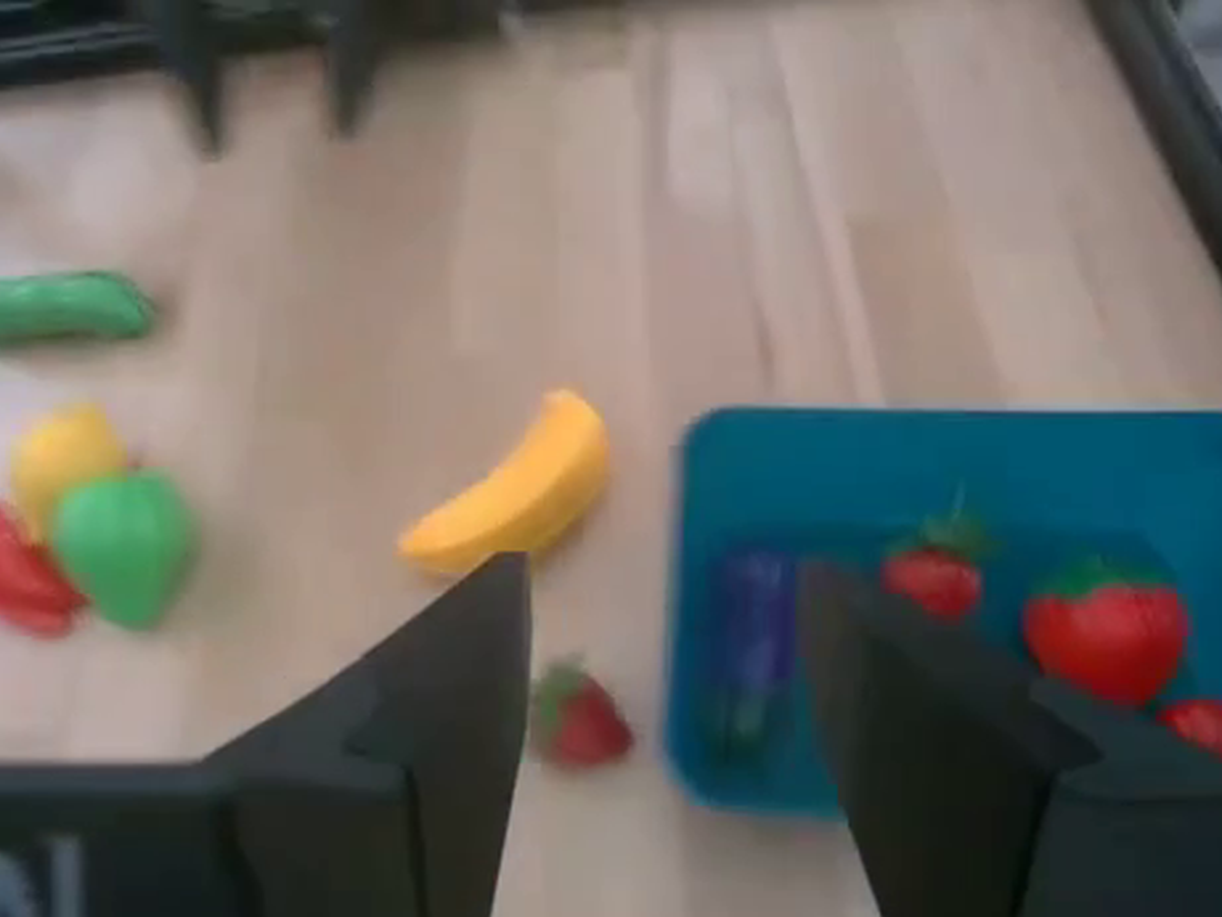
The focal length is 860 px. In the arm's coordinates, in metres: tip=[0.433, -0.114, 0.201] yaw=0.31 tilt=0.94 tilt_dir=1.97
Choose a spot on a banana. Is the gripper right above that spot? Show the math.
Banana: pixel (520, 504)
Where the gripper would land: (693, 873)
Error right in the picture ≈ -0.055 m
Error up in the picture ≈ 0.123 m
Picture right, in the arm's axes = (cos(yaw), sin(yaw)) = (cos(0.31), sin(0.31)) = (0.952, 0.305)
Picture up, in the arm's axes = (-sin(yaw), cos(yaw)) = (-0.305, 0.952)
Move = error right × picture right + error up × picture up = -0.055 × (0.952, 0.305) + 0.123 × (-0.305, 0.952) = (-0.090, 0.100) m
New position = tip + move = (0.433, -0.114) + (-0.090, 0.100) = (0.343, -0.014) m
Distance to move = √((-0.090)² + 0.100²) = 0.135 m
Lined up (within 0.02 m)? 0.135 ≥ 0.02, so no
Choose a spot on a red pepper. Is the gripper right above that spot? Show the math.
Red pepper: pixel (3, 568)
Where the gripper would land: (693, 873)
Error right in the picture ≈ -0.273 m
Error up in the picture ≈ 0.115 m
Picture right, in the arm's axes = (cos(yaw), sin(yaw)) = (cos(0.31), sin(0.31)) = (0.952, 0.305)
Picture up, in the arm's axes = (-sin(yaw), cos(yaw)) = (-0.305, 0.952)
Move = error right × picture right + error up × picture up = -0.273 × (0.952, 0.305) + 0.115 × (-0.305, 0.952) = (-0.295, 0.026) m
New position = tip + move = (0.433, -0.114) + (-0.295, 0.026) = (0.138, -0.088) m
Distance to move = √((-0.295)² + 0.026²) = 0.296 m
Lined up (within 0.02 m)? 0.296 ≥ 0.02, so no
